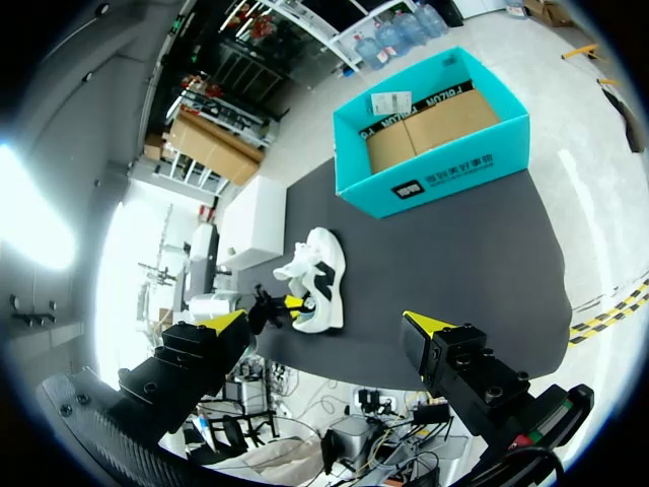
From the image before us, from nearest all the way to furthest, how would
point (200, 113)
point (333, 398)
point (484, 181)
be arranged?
point (484, 181) < point (333, 398) < point (200, 113)

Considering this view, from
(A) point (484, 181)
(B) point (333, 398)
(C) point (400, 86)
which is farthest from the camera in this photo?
(B) point (333, 398)

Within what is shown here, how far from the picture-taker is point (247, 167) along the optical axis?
11.182ft

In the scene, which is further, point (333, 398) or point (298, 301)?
point (333, 398)

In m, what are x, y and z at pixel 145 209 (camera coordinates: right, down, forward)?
(-3.912, -0.631, 3.441)

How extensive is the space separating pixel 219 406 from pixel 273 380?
87.6 centimetres

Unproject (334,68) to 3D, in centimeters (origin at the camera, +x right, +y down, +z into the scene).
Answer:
(14.7, -274.9, 267.9)

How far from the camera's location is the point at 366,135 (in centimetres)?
59.9

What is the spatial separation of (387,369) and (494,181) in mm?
467

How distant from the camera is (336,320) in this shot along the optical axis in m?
0.513

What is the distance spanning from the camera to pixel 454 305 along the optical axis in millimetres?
345

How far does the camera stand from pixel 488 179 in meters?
0.331

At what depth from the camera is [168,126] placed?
3.163m

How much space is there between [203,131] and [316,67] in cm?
215.4

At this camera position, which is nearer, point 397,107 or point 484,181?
point 484,181

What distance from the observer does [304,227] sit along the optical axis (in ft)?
2.430

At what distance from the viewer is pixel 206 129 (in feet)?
9.045

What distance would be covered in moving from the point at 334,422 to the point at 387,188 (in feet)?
5.605

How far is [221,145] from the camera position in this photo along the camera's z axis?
116.93 inches

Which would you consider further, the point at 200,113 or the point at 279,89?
the point at 279,89

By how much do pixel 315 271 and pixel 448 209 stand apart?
0.341 metres

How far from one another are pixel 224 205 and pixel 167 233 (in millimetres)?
1458

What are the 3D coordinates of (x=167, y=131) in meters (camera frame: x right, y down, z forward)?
(-3.204, -2.181, 3.098)
